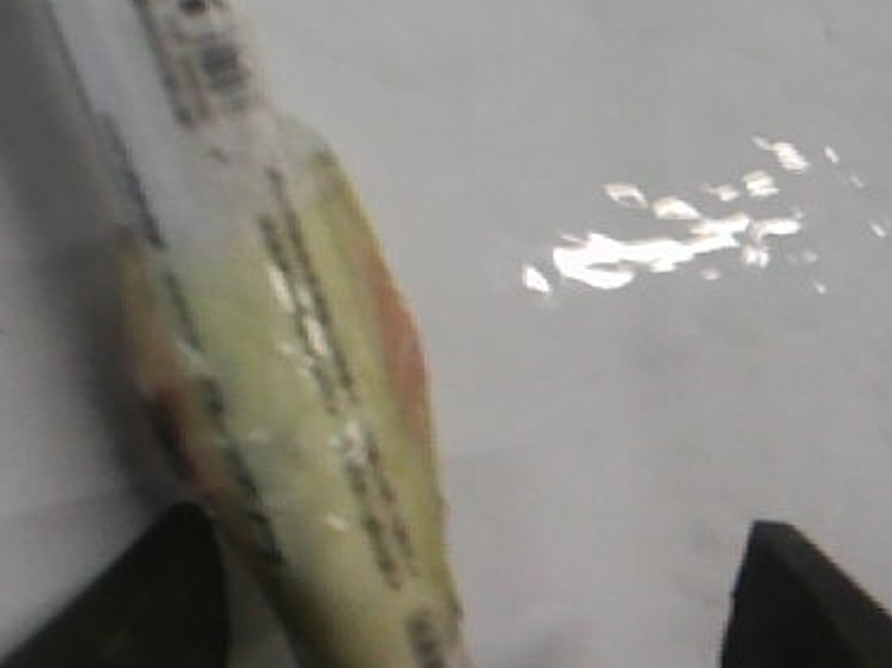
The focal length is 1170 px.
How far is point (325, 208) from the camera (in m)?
0.10
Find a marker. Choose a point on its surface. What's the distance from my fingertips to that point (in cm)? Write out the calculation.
Where the fingertips would meet: at (474, 601), depth ~ 11.6 cm
Marker: at (285, 411), depth ~ 9.9 cm
Ahead = object depth - fingertip depth = 9.9 - 11.6 = -1.7 cm
Right of the fingertips ~ -1.6 cm
Down from the fingertips ~ -2.1 cm
Distance = sqrt(ahead**2 + right**2 + down**2) = sqrt((-1.7)**2 + (-1.6)**2 + (-2.1)**2) = 3.1 cm
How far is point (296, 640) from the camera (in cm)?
10.7
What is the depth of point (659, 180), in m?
0.15
